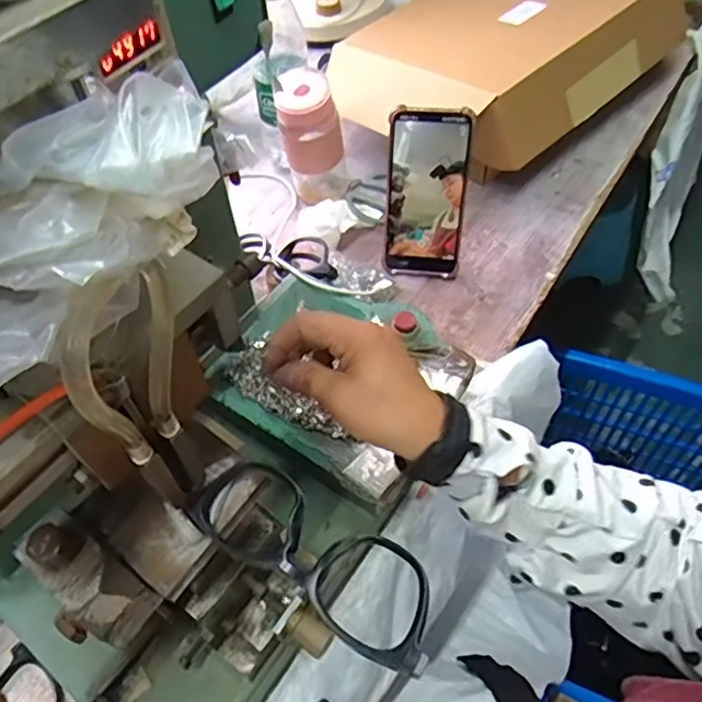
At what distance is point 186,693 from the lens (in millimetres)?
398

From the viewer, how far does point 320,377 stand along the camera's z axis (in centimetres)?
36.6

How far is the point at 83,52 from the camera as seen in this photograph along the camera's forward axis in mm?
154

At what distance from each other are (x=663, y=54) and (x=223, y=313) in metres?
0.838

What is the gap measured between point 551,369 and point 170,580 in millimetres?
417

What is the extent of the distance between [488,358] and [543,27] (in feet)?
2.174

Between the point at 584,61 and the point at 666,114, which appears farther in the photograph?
the point at 666,114

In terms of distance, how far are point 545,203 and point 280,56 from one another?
355 mm

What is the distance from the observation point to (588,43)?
67.2cm

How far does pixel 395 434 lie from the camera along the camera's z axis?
0.346 meters

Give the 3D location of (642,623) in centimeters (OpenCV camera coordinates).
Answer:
(17.7, 16.6, 38.8)

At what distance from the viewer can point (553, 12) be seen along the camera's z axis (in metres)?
0.936

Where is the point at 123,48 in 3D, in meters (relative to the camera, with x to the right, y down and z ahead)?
(-0.098, -0.130, 0.255)

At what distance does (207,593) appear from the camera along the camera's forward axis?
355mm

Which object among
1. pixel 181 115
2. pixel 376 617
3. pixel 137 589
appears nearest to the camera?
pixel 181 115

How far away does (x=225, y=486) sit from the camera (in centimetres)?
32.1

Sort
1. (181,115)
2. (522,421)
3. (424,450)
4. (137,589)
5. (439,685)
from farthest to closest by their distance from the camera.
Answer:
(522,421), (439,685), (424,450), (137,589), (181,115)

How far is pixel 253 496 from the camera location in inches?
12.86

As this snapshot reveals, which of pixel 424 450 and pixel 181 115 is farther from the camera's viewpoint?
pixel 424 450

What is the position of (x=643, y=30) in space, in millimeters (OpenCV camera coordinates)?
(364, -401, 766)

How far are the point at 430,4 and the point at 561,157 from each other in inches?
19.50

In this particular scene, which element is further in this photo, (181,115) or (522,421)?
(522,421)

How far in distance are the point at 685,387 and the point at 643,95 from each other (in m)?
0.426
